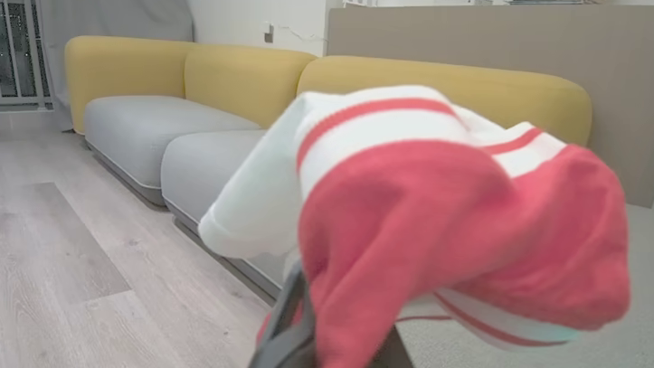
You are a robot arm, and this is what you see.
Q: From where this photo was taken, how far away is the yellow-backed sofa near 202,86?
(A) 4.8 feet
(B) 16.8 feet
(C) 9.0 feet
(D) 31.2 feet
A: (C) 9.0 feet
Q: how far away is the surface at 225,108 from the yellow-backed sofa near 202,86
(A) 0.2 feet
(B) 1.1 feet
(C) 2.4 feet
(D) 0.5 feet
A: (B) 1.1 feet
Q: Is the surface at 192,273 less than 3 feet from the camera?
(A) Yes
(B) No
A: (B) No
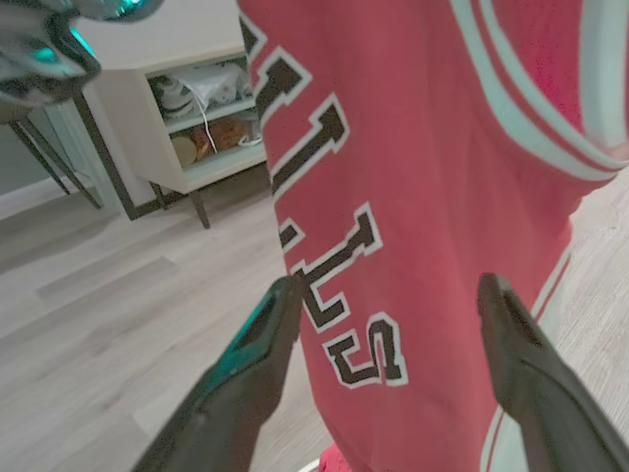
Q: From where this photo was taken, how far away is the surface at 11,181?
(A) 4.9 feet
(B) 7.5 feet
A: (B) 7.5 feet
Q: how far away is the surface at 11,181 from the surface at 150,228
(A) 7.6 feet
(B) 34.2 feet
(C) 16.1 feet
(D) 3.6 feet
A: (D) 3.6 feet
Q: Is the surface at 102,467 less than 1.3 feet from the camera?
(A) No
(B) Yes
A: (A) No
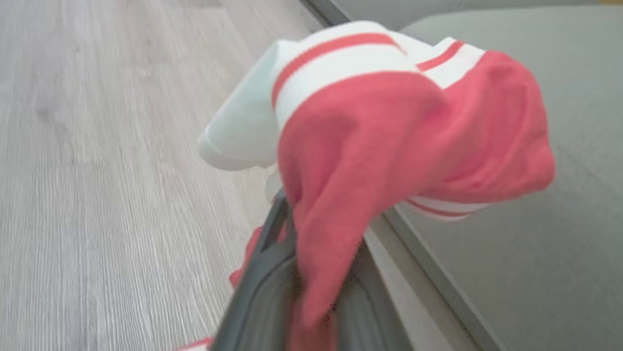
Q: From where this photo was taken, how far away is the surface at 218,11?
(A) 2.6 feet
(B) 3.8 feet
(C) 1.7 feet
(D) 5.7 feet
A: (B) 3.8 feet
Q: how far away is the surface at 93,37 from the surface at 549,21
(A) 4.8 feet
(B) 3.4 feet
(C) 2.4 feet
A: (B) 3.4 feet
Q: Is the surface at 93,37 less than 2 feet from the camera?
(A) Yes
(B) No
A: (B) No
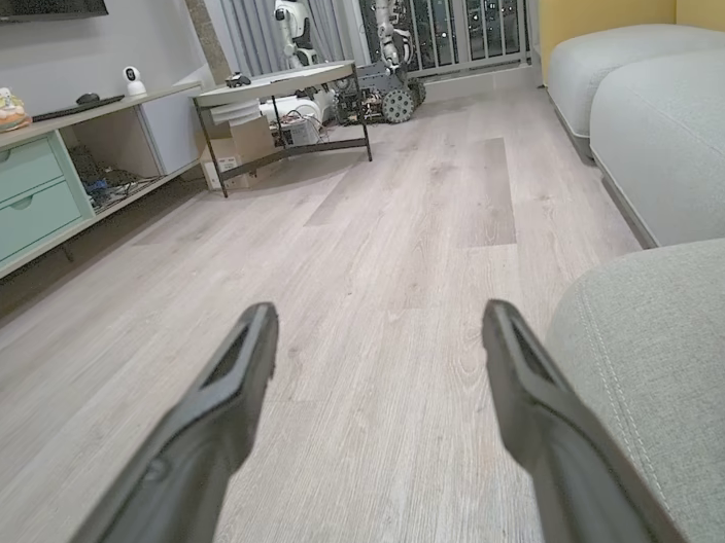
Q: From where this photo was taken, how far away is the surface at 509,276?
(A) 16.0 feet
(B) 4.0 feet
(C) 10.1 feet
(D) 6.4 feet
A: (B) 4.0 feet
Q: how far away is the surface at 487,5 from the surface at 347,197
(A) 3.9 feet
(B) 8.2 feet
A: (B) 8.2 feet
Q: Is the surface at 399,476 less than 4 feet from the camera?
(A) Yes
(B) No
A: (A) Yes
